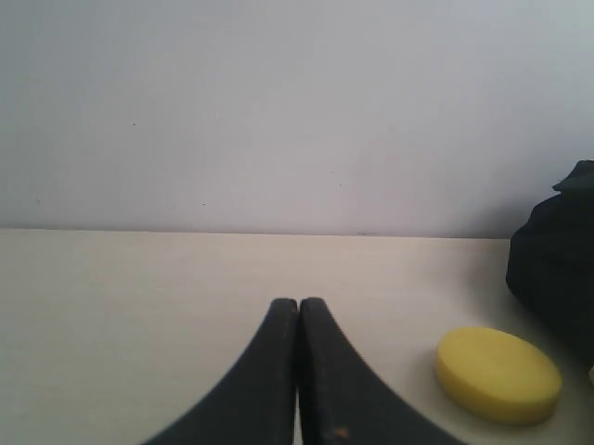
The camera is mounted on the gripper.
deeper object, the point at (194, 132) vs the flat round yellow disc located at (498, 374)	The point at (194, 132)
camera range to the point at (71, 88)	630 mm
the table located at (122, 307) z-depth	521 mm
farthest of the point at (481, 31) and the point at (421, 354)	The point at (481, 31)
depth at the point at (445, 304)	550 mm
